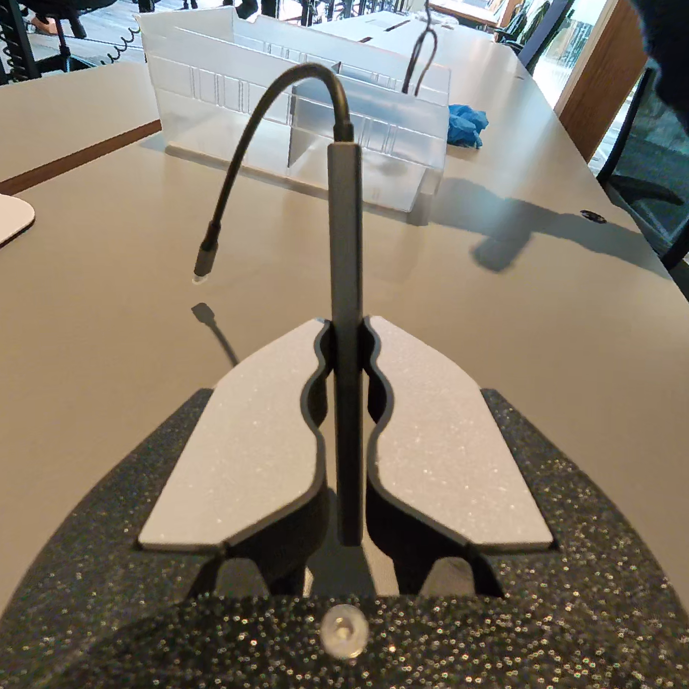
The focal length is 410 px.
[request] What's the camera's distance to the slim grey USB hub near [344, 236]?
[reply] 11.0 cm.
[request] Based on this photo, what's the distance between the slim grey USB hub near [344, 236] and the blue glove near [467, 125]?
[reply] 65.6 cm.
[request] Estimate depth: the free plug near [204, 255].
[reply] 27.3 cm.
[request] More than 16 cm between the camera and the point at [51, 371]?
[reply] Yes.
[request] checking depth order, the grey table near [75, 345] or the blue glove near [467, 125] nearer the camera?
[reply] The grey table.
